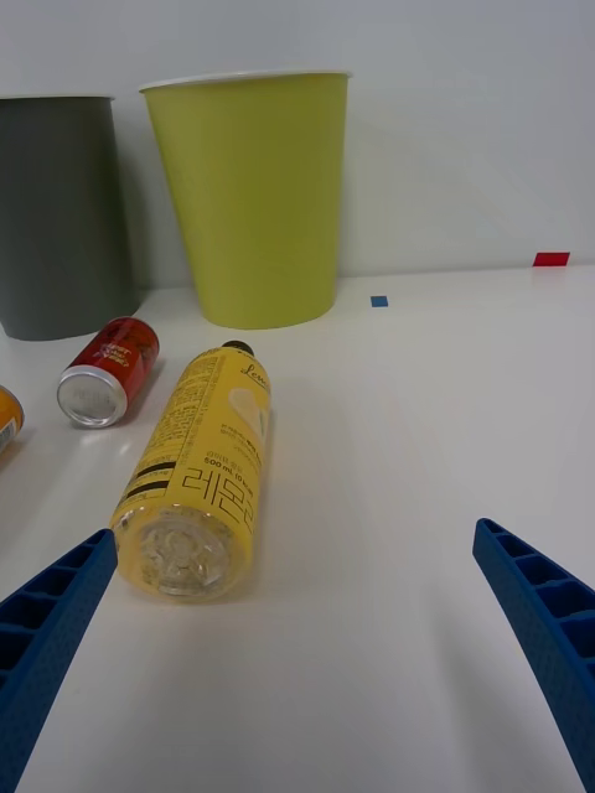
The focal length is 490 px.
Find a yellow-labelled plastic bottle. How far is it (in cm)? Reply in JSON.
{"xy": [205, 465], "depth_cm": 21.7}
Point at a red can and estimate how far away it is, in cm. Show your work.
Location: (108, 371)
Edges: (83, 350), (137, 396)
Size in pixels = sqrt((137 - 83)^2 + (396 - 350)^2) = 71 px
Real size: about 5.2 cm
Depth = focal length * real size / size in pixels = 490 * 5.2 / 71 = 35.9 cm
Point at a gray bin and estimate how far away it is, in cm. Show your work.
Location: (57, 223)
Edges: (70, 97), (70, 337)
Size in pixels = 337 - 97 = 240 px
Real size: about 23.6 cm
Depth = focal length * real size / size in pixels = 490 * 23.6 / 240 = 48.2 cm
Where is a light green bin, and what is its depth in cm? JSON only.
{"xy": [253, 197], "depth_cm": 44.8}
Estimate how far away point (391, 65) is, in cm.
53.2
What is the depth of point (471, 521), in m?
0.264
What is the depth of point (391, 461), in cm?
31.4
